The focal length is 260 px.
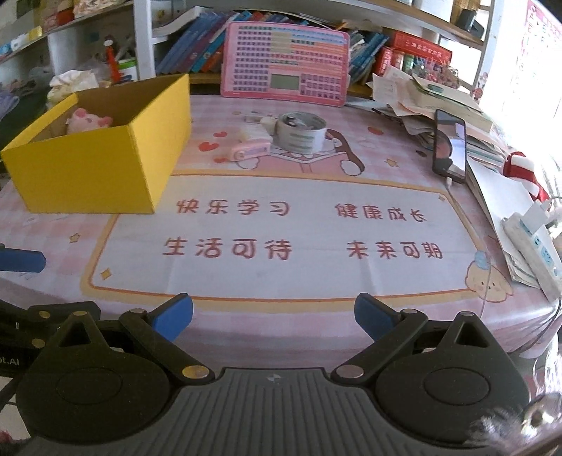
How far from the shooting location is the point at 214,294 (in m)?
0.237

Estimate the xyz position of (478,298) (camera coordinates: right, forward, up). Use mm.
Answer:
(257, 246, -81)

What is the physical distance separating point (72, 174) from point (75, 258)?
10.1cm

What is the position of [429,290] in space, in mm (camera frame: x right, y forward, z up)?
(177, 253, -64)

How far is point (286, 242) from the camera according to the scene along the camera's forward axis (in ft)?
0.938

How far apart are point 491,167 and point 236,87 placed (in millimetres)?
695

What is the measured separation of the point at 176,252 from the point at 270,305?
0.373 feet

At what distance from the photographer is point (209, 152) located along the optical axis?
1.320ft

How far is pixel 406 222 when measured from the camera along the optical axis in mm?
326

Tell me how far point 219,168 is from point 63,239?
0.245 m

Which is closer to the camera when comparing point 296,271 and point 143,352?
point 143,352

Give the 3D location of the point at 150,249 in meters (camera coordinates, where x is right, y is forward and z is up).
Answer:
(-0.133, 0.265, -0.017)

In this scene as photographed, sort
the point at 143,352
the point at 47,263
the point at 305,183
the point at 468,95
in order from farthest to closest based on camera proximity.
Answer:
the point at 468,95 > the point at 305,183 > the point at 47,263 > the point at 143,352

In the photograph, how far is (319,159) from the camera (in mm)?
410

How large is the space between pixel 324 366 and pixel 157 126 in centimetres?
31.5

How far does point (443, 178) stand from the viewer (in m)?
0.425

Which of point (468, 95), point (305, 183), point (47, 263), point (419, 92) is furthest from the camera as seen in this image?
point (468, 95)

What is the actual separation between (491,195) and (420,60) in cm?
53.7

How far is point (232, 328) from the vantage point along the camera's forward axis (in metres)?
0.216

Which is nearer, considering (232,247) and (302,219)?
(232,247)

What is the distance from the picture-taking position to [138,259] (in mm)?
254

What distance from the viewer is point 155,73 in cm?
57.6

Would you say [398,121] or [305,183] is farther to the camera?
[398,121]
